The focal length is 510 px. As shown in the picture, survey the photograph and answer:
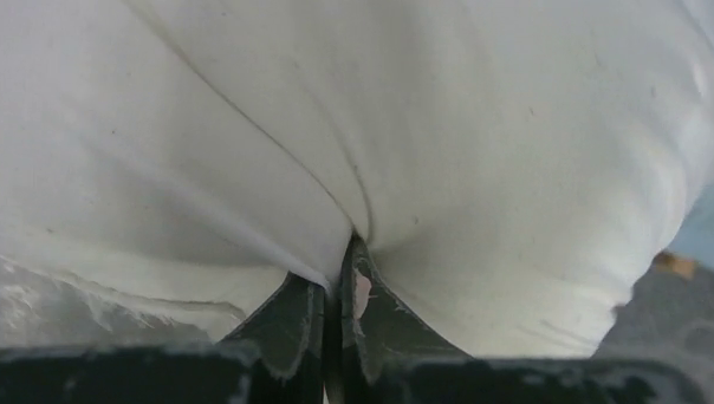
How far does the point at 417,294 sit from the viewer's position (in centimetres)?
15.3

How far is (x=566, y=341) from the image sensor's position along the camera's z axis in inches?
6.25

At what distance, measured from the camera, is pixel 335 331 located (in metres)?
0.094

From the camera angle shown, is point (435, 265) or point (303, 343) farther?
point (435, 265)

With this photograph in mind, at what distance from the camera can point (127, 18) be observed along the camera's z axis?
132 millimetres

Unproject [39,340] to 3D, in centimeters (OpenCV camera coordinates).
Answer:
(-18.3, 8.0, 28.9)

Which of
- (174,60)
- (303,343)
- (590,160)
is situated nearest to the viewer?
(303,343)

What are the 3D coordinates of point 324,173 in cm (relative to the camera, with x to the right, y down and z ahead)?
(-1.0, -0.9, 14.9)

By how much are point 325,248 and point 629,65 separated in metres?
0.108

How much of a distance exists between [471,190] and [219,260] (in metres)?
0.077

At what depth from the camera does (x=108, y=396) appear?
0.032 m

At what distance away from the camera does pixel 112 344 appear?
0.305m

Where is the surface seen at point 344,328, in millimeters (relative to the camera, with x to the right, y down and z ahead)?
(-2, 22, 89)

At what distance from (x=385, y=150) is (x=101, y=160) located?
0.262ft

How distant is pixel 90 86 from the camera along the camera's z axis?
13.4 centimetres

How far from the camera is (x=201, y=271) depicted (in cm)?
14.8

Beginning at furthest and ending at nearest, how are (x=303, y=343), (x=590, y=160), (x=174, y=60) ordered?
(x=590, y=160)
(x=174, y=60)
(x=303, y=343)

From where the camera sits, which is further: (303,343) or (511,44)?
(511,44)

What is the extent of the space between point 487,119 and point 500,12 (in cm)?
3.1

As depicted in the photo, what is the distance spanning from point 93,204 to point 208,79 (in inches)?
1.86

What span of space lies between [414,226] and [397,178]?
0.016 m

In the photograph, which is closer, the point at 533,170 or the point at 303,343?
the point at 303,343

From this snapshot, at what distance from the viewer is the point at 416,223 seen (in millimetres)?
155
